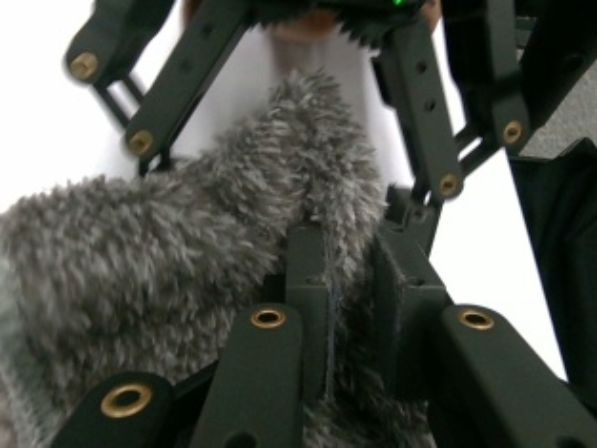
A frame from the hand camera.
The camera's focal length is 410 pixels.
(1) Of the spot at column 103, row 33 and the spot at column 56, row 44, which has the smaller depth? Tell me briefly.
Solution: The nearer one is the spot at column 103, row 33.
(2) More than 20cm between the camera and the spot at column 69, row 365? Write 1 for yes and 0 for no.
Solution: 0
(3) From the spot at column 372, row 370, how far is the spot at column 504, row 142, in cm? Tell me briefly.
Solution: They're about 7.6cm apart.
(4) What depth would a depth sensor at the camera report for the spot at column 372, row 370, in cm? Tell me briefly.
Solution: Approximately 8.8cm.
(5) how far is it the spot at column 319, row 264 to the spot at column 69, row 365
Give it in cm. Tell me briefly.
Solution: 5.9cm
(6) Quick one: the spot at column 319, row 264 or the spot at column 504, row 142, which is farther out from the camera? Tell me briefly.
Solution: My answer is the spot at column 504, row 142.
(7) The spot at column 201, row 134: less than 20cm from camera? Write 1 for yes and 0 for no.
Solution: 1
